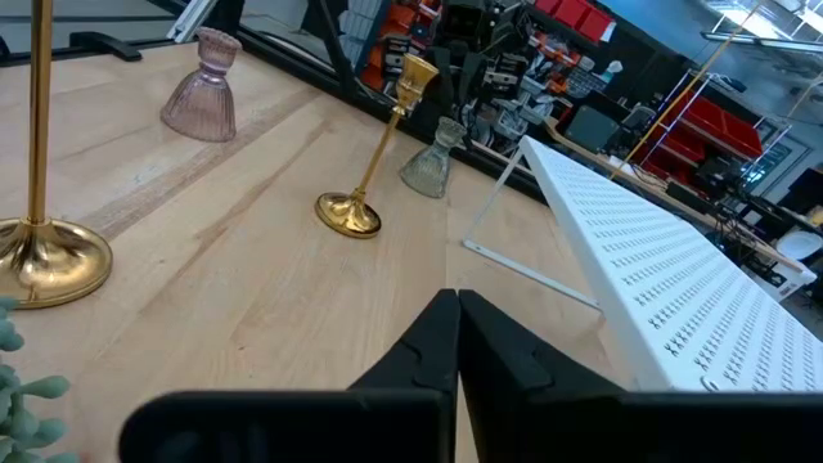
By how much should the gripper move forward to bring its tips level with the vase at (198, 109)? Around 0.320 m to go.
By how much should the gripper move forward to bring its tips level with the gold stem at (35, 199)? Around 0.112 m to go.
Is the target, the gold stem at (35, 199), left or right of where the fingers are? Left, that's it.
With depth held fixed, what translation aligns the gripper with the vase at (198, 109)? I'd say 0.220 m left and 0.027 m up.
